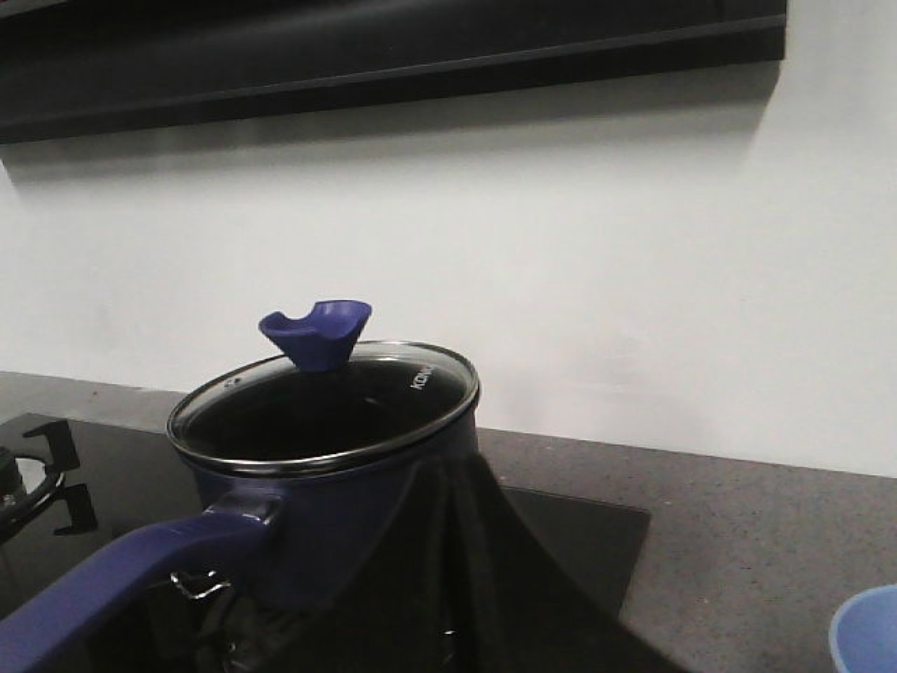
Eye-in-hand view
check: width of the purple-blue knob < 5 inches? yep
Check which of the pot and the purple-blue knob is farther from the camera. The purple-blue knob is the more distant one.
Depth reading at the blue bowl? Depth: 10.3 inches.
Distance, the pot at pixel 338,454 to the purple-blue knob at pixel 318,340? The distance is about 2.9 inches.
